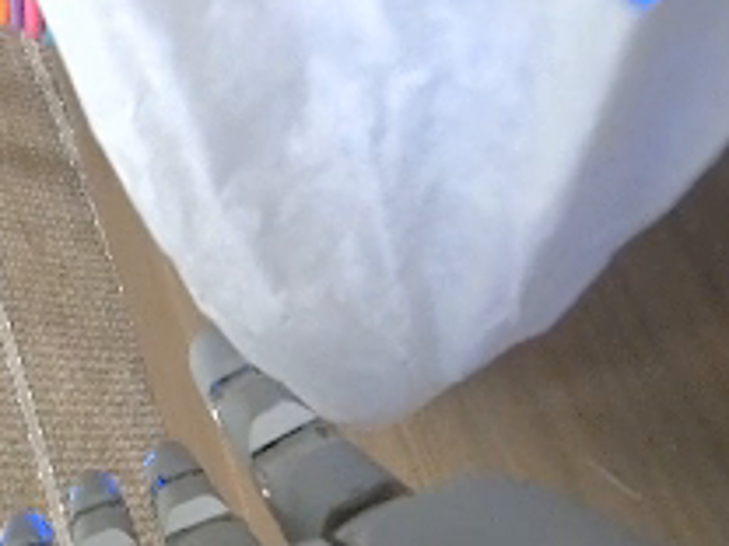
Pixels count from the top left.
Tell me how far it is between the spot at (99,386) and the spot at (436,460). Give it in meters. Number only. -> 0.435
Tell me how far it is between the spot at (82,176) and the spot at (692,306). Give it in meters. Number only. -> 0.597
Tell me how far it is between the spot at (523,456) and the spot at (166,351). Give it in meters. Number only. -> 0.365
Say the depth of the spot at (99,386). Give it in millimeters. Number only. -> 590
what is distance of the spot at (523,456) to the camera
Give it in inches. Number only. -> 7.1
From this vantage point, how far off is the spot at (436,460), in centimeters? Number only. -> 21.4
